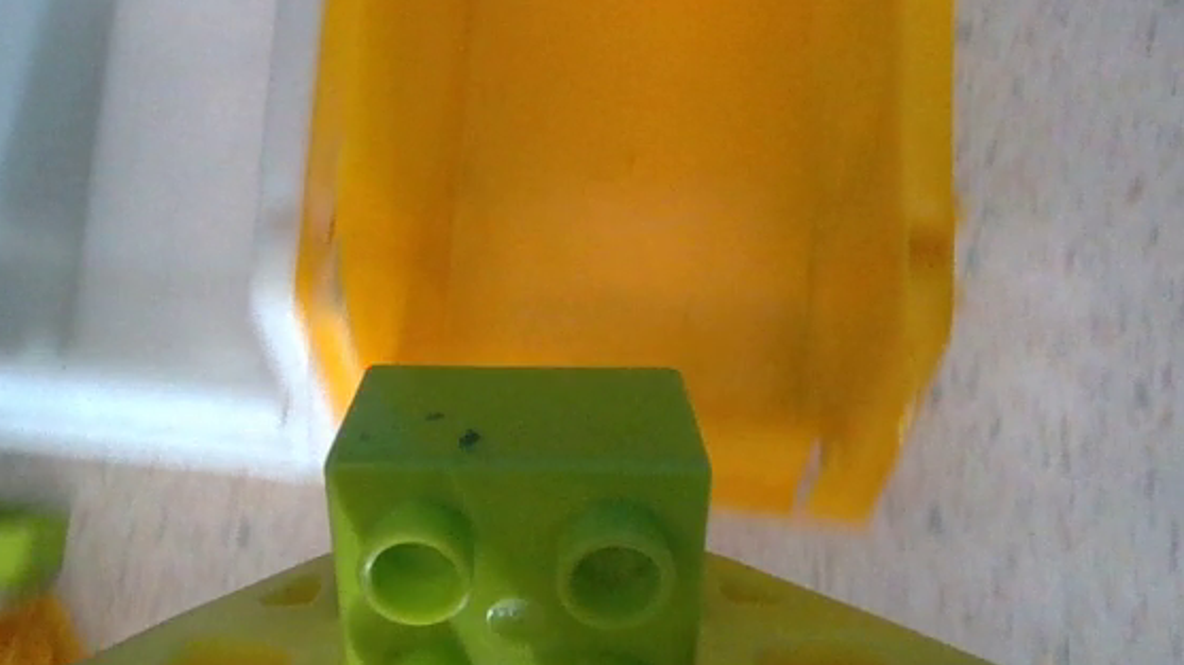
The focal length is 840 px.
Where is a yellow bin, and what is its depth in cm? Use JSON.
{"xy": [632, 103], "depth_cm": 23.2}
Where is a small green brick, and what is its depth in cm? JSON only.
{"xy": [519, 508], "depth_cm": 6.5}
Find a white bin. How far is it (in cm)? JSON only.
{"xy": [79, 35], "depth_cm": 25.4}
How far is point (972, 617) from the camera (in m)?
0.20
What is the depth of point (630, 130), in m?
0.23
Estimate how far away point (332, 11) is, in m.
0.17
